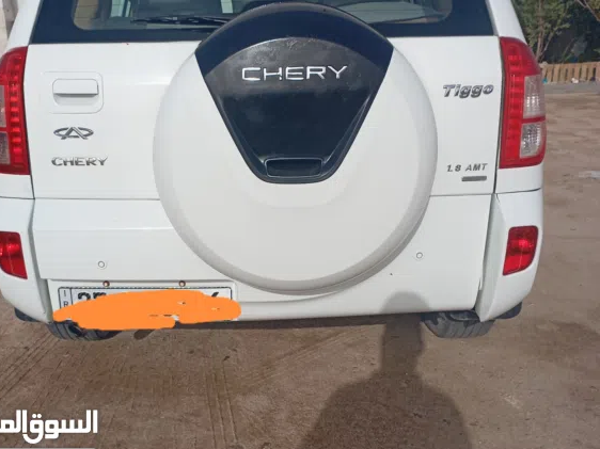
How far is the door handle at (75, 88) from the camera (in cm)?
194.5
